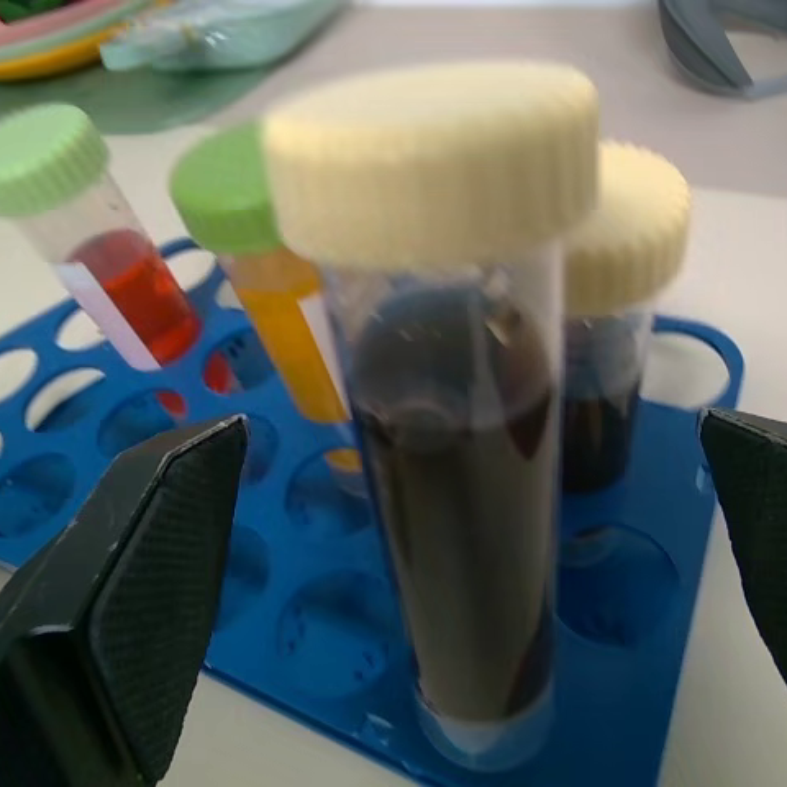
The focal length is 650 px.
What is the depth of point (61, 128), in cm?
15.9
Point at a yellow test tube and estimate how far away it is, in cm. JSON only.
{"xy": [220, 189], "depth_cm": 12.8}
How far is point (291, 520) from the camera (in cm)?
15.9
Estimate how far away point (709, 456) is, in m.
0.096
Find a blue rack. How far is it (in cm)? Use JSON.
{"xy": [307, 640], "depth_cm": 16.2}
